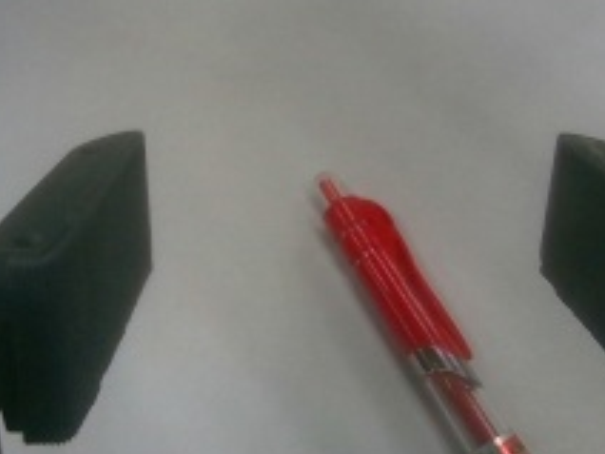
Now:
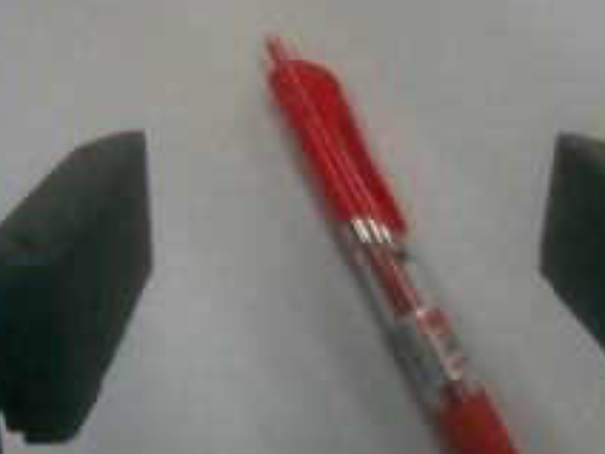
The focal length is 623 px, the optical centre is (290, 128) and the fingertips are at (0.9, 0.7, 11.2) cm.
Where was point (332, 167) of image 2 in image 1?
[394, 298]
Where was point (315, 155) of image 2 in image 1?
[376, 287]
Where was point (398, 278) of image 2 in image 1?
[470, 405]
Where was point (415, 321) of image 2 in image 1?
[494, 450]
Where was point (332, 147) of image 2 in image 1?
[392, 278]
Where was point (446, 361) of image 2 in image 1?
out of view
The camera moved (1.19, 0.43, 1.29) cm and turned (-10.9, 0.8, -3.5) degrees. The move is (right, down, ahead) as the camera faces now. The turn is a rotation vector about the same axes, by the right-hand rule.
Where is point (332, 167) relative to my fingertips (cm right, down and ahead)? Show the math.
Same point in image 1: (394, 298)
Lens distortion: small
With the camera's turn undone = (394, 298) rotated by (10.9, -0.8, 3.5) degrees = (375, 181)
Parallax in x = 375 - 332 = 43 px
Pixels from centre = 375 - 290 = 85 px
Depth = (focal length * move right - pixels from centre * move ahead) / parallax = (623 * 1.19 - 85 * 1.29) / 43 = (741.37 - 109.65) / 43 = 631.72 / 43 = 14.7 cm
Right of the camera = (x - centre x) * depth / focal length = (332 - 290) * 14.7 / 623 = 1.0 cm
Down from the camera = (y - centre y) * depth / focal length = (167 - 128) * 14.7 / 623 = 0.9 cm
Offset = (right, down, depth) - fingertips = (1.0, 0.9, 14.7) - (0.9, 0.7, 11.2) = (0.1, 0.2, 3.5) cm
Is that point where the fingertips would close? no
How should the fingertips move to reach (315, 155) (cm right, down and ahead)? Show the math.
Same point in image 1: (376, 287)
Lens distortion: small
With the camera's turn undone = (376, 287) rotated by (10.9, -0.8, 3.5) degrees = (359, 170)
Parallax in x = 359 - 315 = 44 px
Pixels from centre = 359 - 290 = 69 px
Depth = (focal length * move right - pixels from centre * move ahead) / parallax = (623 * 1.19 - 69 * 1.29) / 44 = (741.37 - 89.01) / 44 = 652.36 / 44 = 14.8 cm
Right of the camera = (x - centre x) * depth / focal length = (315 - 290) * 14.8 / 623 = 0.6 cm
Down from the camera = (y - centre y) * depth / focal length = (155 - 128) * 14.8 / 623 = 0.6 cm
Offset = (right, down, depth) - fingertips = (0.6, 0.6, 14.8) - (0.9, 0.7, 11.2) = (-0.3, -0.1, 3.6) cm
Is that point where the fingertips would close? no
